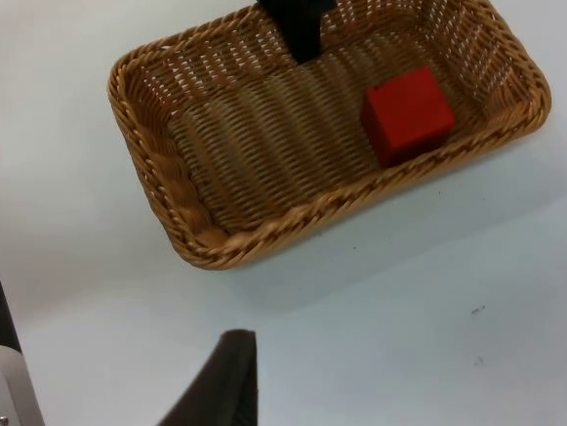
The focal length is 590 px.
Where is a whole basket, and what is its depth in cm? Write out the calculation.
Location: (216, 241)
Edge pixels: (139, 179), (499, 15)
Apparent size = √((499 − 139)² + (179 − 15)²) = 396 px
True size ≈ 30.0 cm
Distance = focal length × true size / apparent size = 590 × 30.0 / 396 = 44.7 cm
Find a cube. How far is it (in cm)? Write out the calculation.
Location: (407, 112)
Edge pixels: (366, 135), (445, 99)
Apparent size = √((445 − 366)² + (135 − 99)²) = 87 px
True size ≈ 6.4 cm
Distance = focal length × true size / apparent size = 590 × 6.4 / 87 = 43.4 cm
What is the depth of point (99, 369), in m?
0.429
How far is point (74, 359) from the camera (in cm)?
43.2
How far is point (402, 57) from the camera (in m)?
0.515
